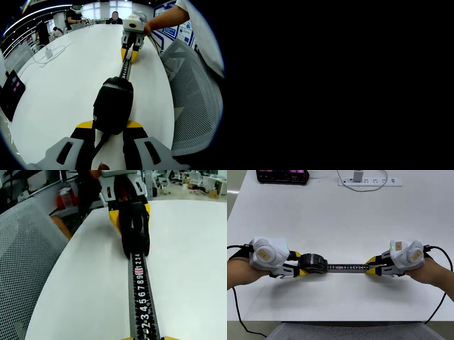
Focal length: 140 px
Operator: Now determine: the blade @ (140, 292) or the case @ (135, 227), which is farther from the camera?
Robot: the case
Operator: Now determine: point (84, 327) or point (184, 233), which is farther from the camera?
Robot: point (184, 233)
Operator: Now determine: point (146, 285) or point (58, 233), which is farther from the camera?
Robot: point (58, 233)
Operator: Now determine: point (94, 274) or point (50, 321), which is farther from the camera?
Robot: point (94, 274)
